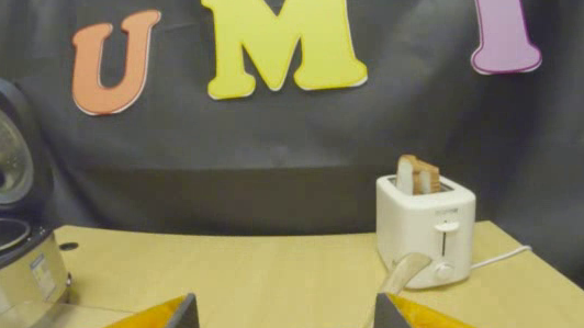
<question>What's the depth to the table at (256, 286)?
A: 0.262 m
B: 0.575 m</question>
<answer>B</answer>
<question>Farther one, point (313, 119) or the toaster at (425, 227)?
A: the toaster at (425, 227)
B: point (313, 119)</question>
<answer>B</answer>
<question>Need depth of point (101, 238) from the camera.
A: 0.865 m
B: 0.539 m</question>
<answer>A</answer>
